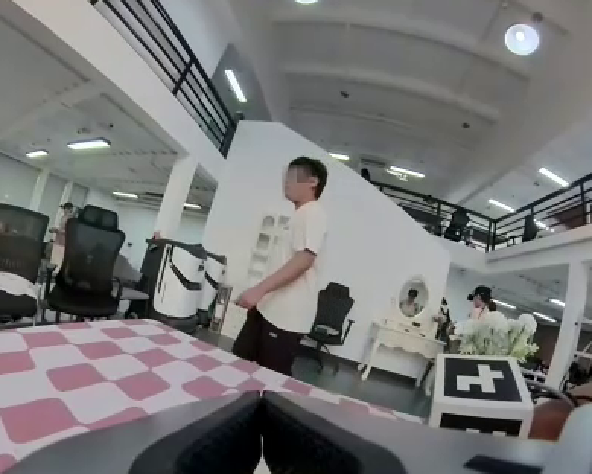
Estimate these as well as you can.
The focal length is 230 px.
**How far off is the person at column 292, row 267 from whoever took this picture in centimeters?**
Looks like 130 centimetres.

**Is it more than 170 centimetres from the camera to the spot at pixel column 397, row 259? Answer yes or no.**
yes

**How far away does the spot at pixel column 329, row 333 sit from the point where this was shot in centimeters?**
About 303 centimetres.

**Of the spot at pixel column 178, row 162 and the spot at pixel column 116, row 221, which is a longer way from the camera?**
The spot at pixel column 178, row 162 is the farther one.

